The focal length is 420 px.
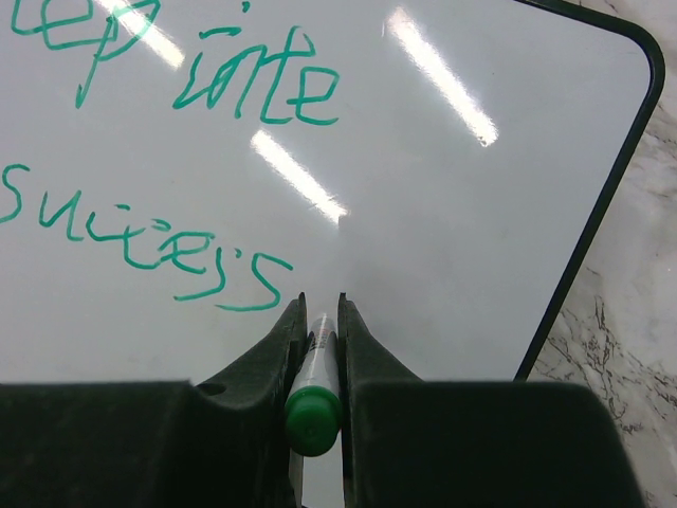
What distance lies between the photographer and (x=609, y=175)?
0.632 ft

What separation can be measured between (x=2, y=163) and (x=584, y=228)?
0.31 m

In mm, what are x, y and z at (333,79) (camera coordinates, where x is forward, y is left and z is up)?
(201, 4, 86)

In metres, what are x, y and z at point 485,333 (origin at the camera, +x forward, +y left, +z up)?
(0.210, -0.073, -0.039)

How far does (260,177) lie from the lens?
212mm

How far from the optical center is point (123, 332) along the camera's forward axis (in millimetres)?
230

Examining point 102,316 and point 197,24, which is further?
point 102,316

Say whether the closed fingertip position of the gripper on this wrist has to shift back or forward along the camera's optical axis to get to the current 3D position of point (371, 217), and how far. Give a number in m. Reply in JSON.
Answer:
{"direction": "forward", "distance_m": 0.059}

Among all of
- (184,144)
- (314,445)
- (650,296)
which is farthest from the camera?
(650,296)

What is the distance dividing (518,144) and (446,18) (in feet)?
0.22

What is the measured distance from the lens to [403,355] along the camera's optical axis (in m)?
0.22

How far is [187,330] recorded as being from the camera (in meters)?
0.23

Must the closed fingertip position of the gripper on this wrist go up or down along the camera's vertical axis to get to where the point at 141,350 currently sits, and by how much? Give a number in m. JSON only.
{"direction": "down", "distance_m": 0.033}

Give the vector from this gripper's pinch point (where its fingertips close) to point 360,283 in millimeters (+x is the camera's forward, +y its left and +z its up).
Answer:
(64, -16, 6)

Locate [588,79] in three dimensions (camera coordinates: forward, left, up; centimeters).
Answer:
(18.8, -11.3, 8.1)

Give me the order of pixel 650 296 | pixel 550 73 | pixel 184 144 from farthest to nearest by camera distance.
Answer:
pixel 650 296, pixel 184 144, pixel 550 73

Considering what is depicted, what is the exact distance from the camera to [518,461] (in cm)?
3.0

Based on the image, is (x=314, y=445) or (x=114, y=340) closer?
(x=314, y=445)

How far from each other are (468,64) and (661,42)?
19.2 cm

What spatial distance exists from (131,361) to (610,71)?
28.3 centimetres

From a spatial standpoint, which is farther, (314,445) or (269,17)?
(269,17)

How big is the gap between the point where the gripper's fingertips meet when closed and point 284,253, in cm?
7.4

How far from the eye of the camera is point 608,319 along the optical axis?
247 millimetres

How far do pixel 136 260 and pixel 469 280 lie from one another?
17.6cm

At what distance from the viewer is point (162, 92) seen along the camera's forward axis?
211mm

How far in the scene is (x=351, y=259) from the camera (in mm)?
212

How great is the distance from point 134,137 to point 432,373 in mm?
198
